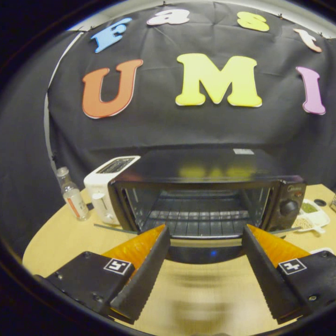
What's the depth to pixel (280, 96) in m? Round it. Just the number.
0.43

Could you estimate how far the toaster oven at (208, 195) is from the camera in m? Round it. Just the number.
0.43

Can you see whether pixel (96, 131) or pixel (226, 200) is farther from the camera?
pixel (96, 131)

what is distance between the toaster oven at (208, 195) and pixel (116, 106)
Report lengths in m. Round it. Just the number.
0.56

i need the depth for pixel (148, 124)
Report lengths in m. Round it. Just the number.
0.59

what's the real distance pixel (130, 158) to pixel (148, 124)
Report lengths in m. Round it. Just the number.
0.18

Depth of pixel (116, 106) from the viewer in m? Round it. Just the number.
0.58

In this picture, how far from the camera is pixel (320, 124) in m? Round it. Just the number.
0.40

